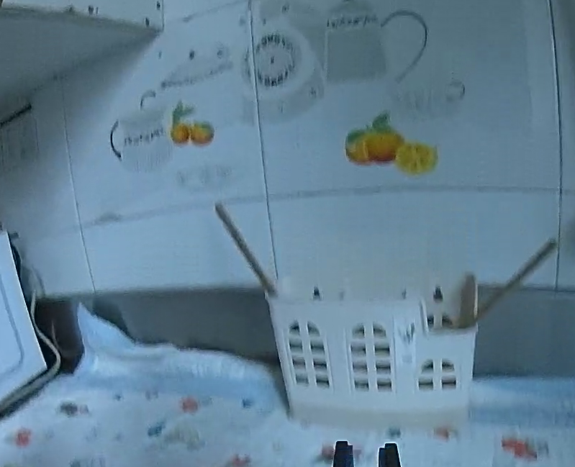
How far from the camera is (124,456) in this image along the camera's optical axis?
0.41 metres

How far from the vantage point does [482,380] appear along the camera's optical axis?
1.416 ft

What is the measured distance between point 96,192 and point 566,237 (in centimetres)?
62.2

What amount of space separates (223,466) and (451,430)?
0.745 feet

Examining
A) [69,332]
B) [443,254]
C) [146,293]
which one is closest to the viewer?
[443,254]

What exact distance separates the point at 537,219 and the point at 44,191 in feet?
2.35

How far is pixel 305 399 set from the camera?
0.42 meters

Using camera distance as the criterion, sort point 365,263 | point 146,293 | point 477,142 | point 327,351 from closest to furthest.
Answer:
point 327,351 < point 477,142 < point 365,263 < point 146,293

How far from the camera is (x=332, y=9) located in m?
0.45

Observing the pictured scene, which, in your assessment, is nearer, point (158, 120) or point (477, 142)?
point (477, 142)

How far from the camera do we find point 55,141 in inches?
25.00

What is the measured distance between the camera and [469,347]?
0.36 meters

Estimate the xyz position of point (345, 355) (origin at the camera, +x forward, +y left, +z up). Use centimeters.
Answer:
(39.2, -5.2, -11.2)

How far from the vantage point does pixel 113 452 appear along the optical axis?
0.42 metres

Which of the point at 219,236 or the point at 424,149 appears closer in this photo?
the point at 424,149

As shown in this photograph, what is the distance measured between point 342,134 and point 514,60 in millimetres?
201

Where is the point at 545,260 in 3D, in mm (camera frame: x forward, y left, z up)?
(423, -276, -18)

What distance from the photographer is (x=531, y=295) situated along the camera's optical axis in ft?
1.36

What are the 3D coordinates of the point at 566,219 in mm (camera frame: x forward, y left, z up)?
(406, -291, 30)

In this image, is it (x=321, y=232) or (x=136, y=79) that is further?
(x=136, y=79)

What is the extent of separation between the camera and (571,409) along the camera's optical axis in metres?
0.36

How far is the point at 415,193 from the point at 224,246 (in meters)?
0.24

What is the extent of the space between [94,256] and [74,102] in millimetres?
243
